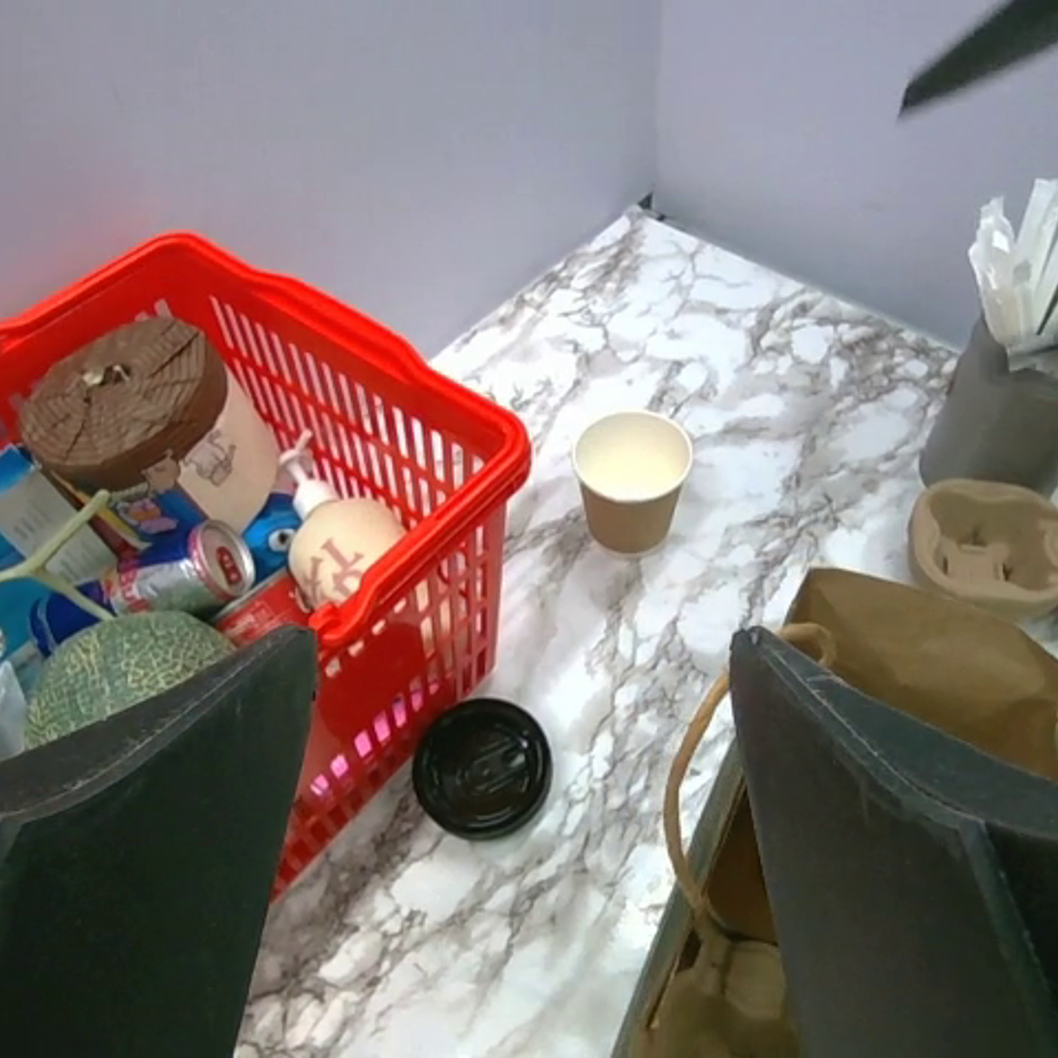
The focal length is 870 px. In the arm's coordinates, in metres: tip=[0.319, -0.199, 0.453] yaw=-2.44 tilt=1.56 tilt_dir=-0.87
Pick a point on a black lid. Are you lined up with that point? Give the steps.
Black lid: pixel (486, 754)
Where the gripper would land, going straight down: (581, 1055)
Error right in the picture ~ -0.059 m
Error up in the picture ~ 0.172 m
Picture right, in the arm's axes = (cos(yaw), sin(yaw)) = (cos(-2.44), sin(-2.44)) = (-0.764, -0.645)
Picture up, in the arm's axes = (-sin(yaw), cos(yaw)) = (0.645, -0.764)
Move = error right * picture right + error up * picture up = -0.059 * (-0.764, -0.645) + 0.172 * (0.645, -0.764) = (0.156, -0.093) m
Goal = tip + move = (0.319, -0.199) + (0.156, -0.093) = (0.475, -0.292) m
Length of the move = sqrt(0.156**2 + (-0.093)**2) = 0.182 m
Lined up (within 0.02 m)? 0.182 >= 0.02, so no
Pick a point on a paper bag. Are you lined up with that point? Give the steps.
Paper bag: pixel (920, 651)
Where the gripper would land, going straight down: (581, 1055)
Error right in the picture ~ 0.148 m
Error up in the picture ~ 0.107 m
Picture right, in the arm's axes = (cos(yaw), sin(yaw)) = (cos(-2.44), sin(-2.44)) = (-0.764, -0.645)
Picture up, in the arm's axes = (-sin(yaw), cos(yaw)) = (0.645, -0.764)
Move = error right * picture right + error up * picture up = 0.148 * (-0.764, -0.645) + 0.107 * (0.645, -0.764) = (-0.044, -0.177) m
Goal = tip + move = (0.319, -0.199) + (-0.044, -0.177) = (0.275, -0.376) m
Length of the move = sqrt((-0.044)**2 + (-0.177)**2) = 0.182 m
Lined up (within 0.02 m)? 0.182 >= 0.02, so no
